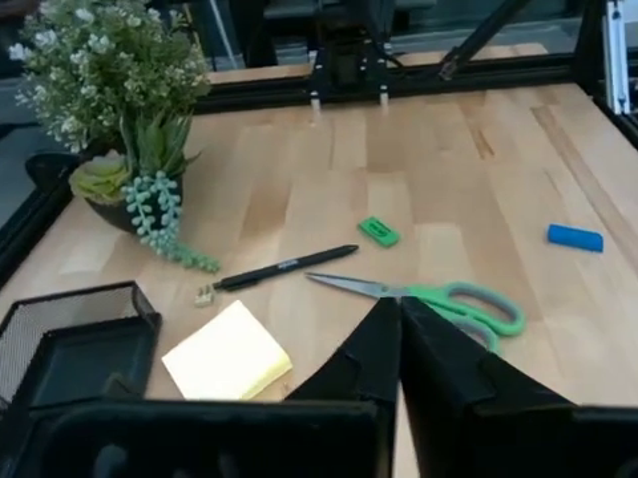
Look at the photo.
> what is distance of the surface at (75, 108) to the camera
Tell me briefly.
Roughly 450mm from the viewpoint.
> In terms of depth, which comes first from the camera: the surface at (270, 227) or the surface at (184, 324)? Answer in a sentence.
The surface at (184, 324) is closer.
> Which is nearest the camera out of the surface at (483, 214) and the surface at (144, 395)? Answer in a sentence.
The surface at (144, 395) is closer to the camera.
> What distance separates the surface at (371, 177) from the camera? Answer in a sentence.
The surface at (371, 177) sits about 522mm away.
